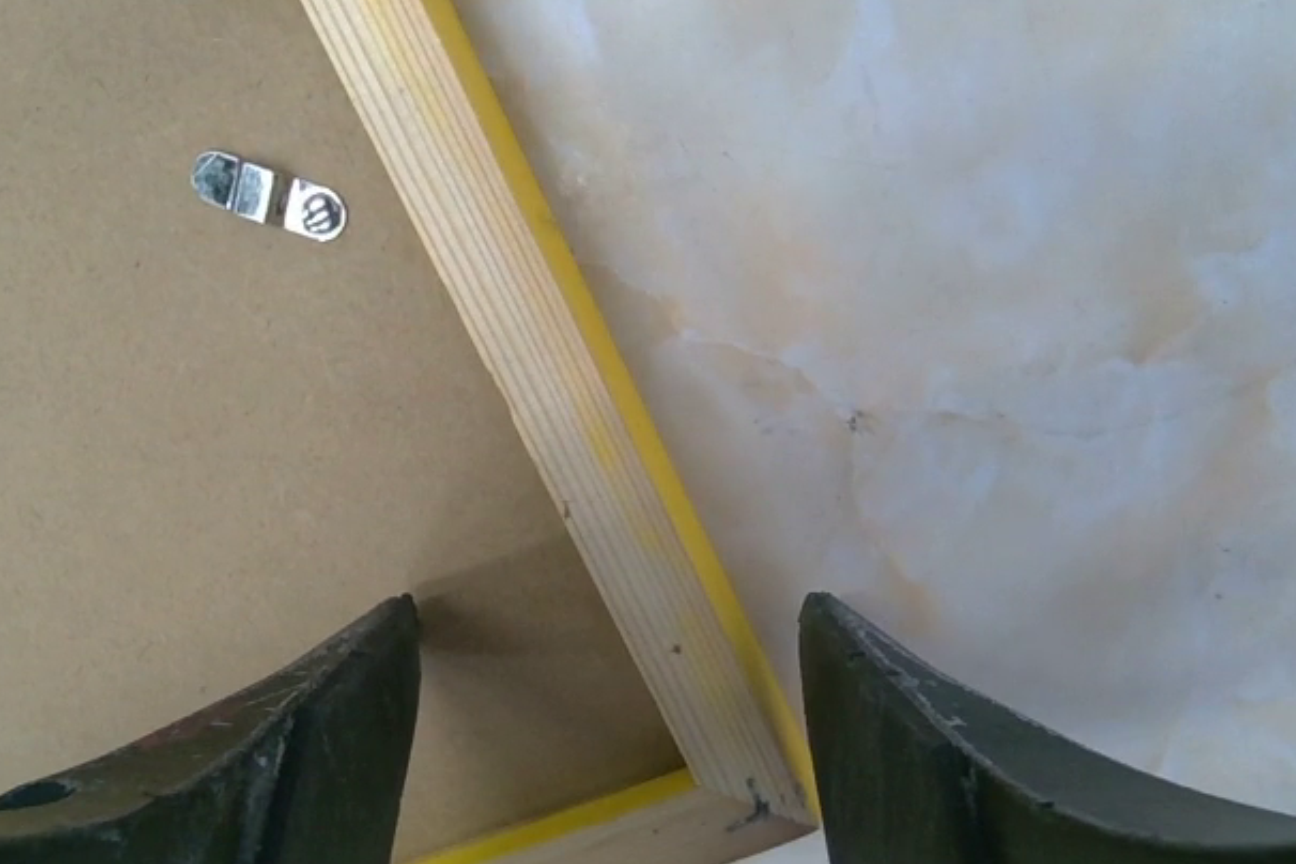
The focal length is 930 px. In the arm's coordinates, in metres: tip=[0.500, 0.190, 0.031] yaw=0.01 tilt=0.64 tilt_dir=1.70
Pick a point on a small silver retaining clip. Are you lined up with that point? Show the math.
Small silver retaining clip: at (238, 184)
Where the gripper would land if lowered straight down: (609, 617)
Offset right in the image ≈ -0.059 m
Offset up in the image ≈ 0.067 m
Image right, in the arm's axes = (cos(yaw), sin(yaw)) = (cos(0.01), sin(0.01)) = (1.000, 0.010)
Image up, in the arm's axes = (-sin(yaw), cos(yaw)) = (-0.010, 1.000)
Move = offset right · image right + offset up · image up = -0.059 · (1.000, 0.010) + 0.067 · (-0.010, 1.000) = (-0.060, 0.066) m
Goal = tip + move = (0.500, 0.190) + (-0.060, 0.066) = (0.440, 0.256) m
Distance to move = √((-0.060)² + 0.066²) = 0.089 m
Lined up (within 0.02 m)? 0.089 ≥ 0.02, so no
